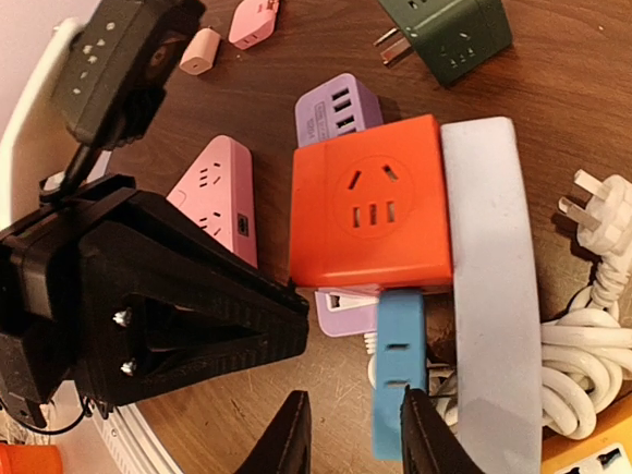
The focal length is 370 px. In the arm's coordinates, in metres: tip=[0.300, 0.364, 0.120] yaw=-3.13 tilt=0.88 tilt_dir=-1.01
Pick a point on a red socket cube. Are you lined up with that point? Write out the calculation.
Red socket cube: at (368, 202)
Where the gripper would land if it went straight down: (404, 389)
Error right in the picture ≈ -0.004 m
Error up in the picture ≈ 0.065 m
Picture right, in the arm's axes = (cos(yaw), sin(yaw)) = (cos(-3.13), sin(-3.13)) = (-1.000, -0.012)
Picture up, in the arm's axes = (-sin(yaw), cos(yaw)) = (0.012, -1.000)
Move = error right × picture right + error up × picture up = -0.004 × (-1.000, -0.012) + 0.065 × (0.012, -1.000) = (0.005, -0.065) m
Goal = tip + move = (0.300, 0.364) + (0.005, -0.065) = (0.305, 0.299) m
Length of the move = √(0.005² + (-0.065)²) = 0.065 m
Lined up (within 0.02 m)? 0.065 ≥ 0.02, so no
